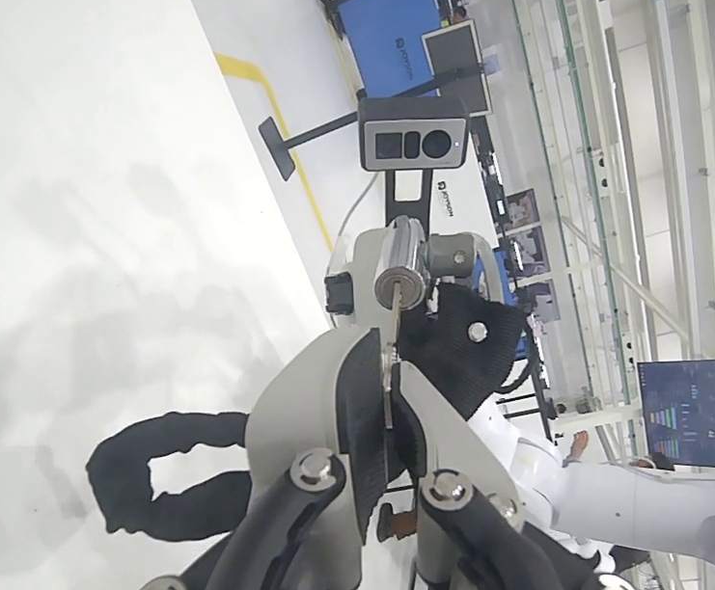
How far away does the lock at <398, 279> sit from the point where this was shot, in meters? 0.176 meters, roughly.
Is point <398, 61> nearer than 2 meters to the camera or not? Nope
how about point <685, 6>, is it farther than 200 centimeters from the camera Yep
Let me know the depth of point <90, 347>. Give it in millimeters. Depth: 310 millimeters.
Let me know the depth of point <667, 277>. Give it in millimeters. It's about 4894 millimeters away.
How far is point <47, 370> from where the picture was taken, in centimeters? About 27.7 centimeters from the camera.
